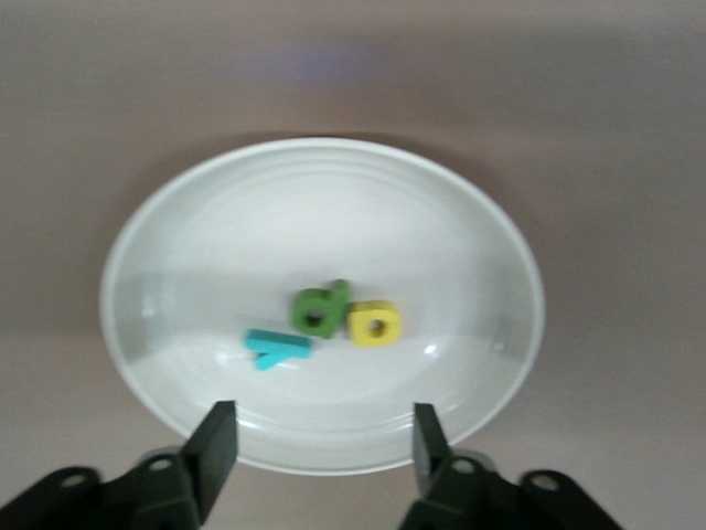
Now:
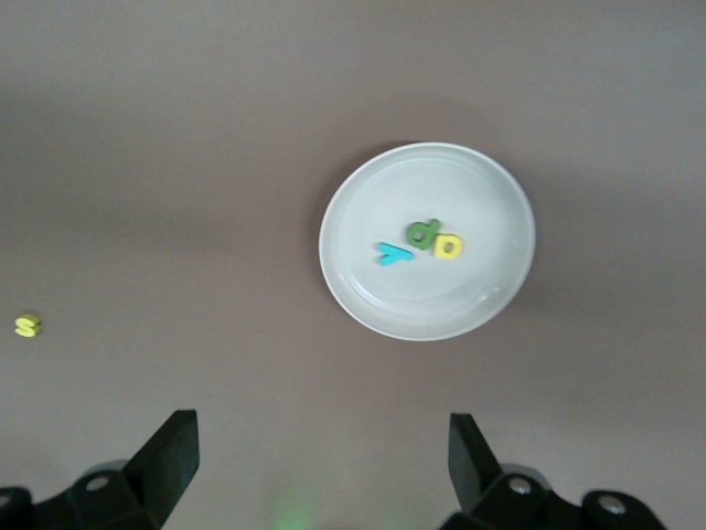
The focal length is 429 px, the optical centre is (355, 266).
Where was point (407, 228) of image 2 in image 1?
[290, 302]
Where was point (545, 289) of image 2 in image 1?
[569, 363]
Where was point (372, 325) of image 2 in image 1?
[266, 462]
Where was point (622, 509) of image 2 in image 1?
on the gripper
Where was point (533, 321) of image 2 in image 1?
[550, 411]
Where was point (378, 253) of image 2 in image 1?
[247, 352]
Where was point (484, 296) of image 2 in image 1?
[459, 395]
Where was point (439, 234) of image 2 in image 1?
[355, 307]
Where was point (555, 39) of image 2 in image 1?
out of view
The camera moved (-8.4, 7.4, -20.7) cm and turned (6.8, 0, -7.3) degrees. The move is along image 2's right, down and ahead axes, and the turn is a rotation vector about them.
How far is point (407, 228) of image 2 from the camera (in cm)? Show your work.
In image 1: (290, 302)
Lens distortion: small
Without the rotation = (290, 302) rotated by (-6.8, 0, 7.3) degrees = (282, 345)
Parallax in x = 282 − 407 = -125 px
Pixels from centre = 282 − 355 = -73 px
Depth = (focal length × move right − pixels from centre × move ahead) / parallax = (429 × (-8.4) − (-73) × (-20.7)) / (-125) = (-3603.6 − 1511.1) / (-125) = -5114.7 / (-125) = 40.9 cm
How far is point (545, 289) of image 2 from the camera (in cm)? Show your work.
In image 1: (569, 363)
Lens distortion: small
Without the rotation = (569, 363) rotated by (-6.8, 0, 7.3) degrees = (559, 446)
Parallax in y = 446 − 289 = 157 px
Pixels from centre = 446 − 266 = 180 px
Depth = (focal length × move down − pixels from centre × move ahead) / parallax = (429 × 7.4 − 180 × (-20.7)) / 157 = (3174.6 − (-3726)) / 157 = 6900.6 / 157 = 44.0 cm
